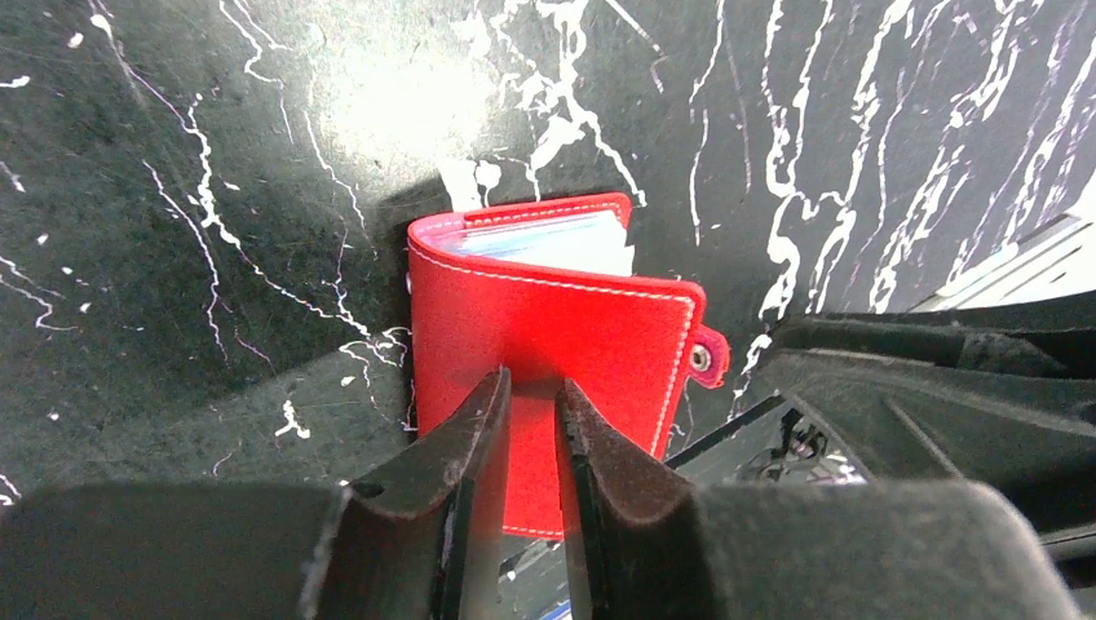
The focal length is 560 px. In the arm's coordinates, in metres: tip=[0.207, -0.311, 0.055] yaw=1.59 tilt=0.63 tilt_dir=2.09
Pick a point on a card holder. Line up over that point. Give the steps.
Card holder: at (602, 330)
Spot straight below the gripper: (528, 380)
Gap right in the image ~ 0.016 m
Gap up in the image ~ 0.017 m
Image right, in the arm's axes = (cos(yaw), sin(yaw)) = (cos(1.59), sin(1.59)) = (-0.019, 1.000)
Image up, in the arm's axes = (-sin(yaw), cos(yaw)) = (-1.000, -0.019)
Move = gap right * image right + gap up * image up = 0.016 * (-0.019, 1.000) + 0.017 * (-1.000, -0.019) = (-0.017, 0.016) m
Goal = tip + move = (0.207, -0.311) + (-0.017, 0.016) = (0.190, -0.295) m
Length of the move = sqrt((-0.017)**2 + 0.016**2) = 0.023 m
Lined up to begin with (within 0.02 m)? 0.023 >= 0.02, so no
